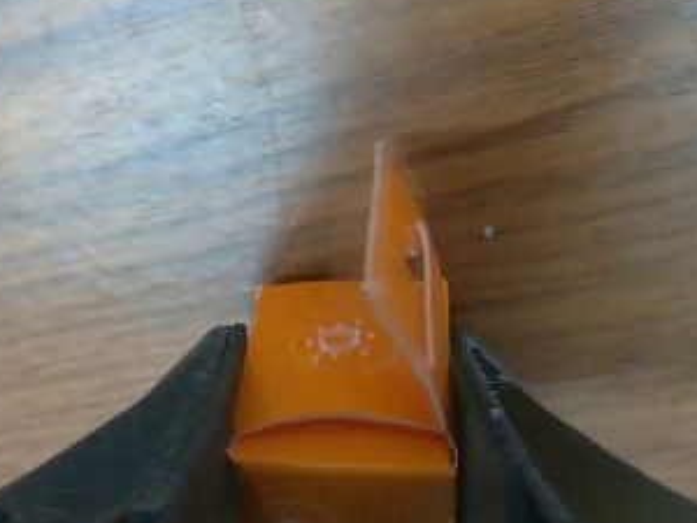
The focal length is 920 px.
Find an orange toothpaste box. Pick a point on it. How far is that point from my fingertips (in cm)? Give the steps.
Where the fingertips would meet: pixel (346, 349), depth ≈ 14.9 cm
Orange toothpaste box: pixel (345, 452), depth ≈ 11.7 cm
Ahead = object depth - fingertip depth = 11.7 - 14.9 = -3.2 cm
Right of the fingertips ≈ 0.0 cm
Down from the fingertips ≈ 0.9 cm
Distance = √(ahead² + right² + down²) = √((-3.2)² + 0.0² + 0.9²) = 3.3 cm
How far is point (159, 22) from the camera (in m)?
0.133
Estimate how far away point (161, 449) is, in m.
0.093
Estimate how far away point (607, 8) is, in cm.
11.8
